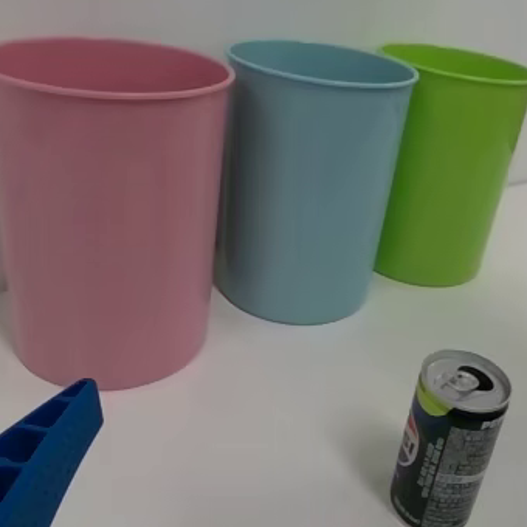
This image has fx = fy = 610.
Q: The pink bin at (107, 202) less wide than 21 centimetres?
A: yes
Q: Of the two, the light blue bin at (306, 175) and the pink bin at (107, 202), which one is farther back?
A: the light blue bin
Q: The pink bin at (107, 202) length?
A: 26.9 centimetres
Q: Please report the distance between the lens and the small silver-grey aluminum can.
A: 33.8 centimetres
